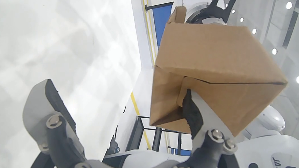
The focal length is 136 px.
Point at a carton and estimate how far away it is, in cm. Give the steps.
Position in the image: (215, 58)
Edges: (154, 63), (274, 98)
Size in pixels = sqrt((274 - 154)^2 + (98 - 63)^2) = 125 px
True size: about 8.5 cm
Depth = focal length * true size / size in pixels = 136 * 8.5 / 125 = 9.2 cm
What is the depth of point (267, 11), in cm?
383.1
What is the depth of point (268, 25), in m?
3.871
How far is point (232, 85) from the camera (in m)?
0.089
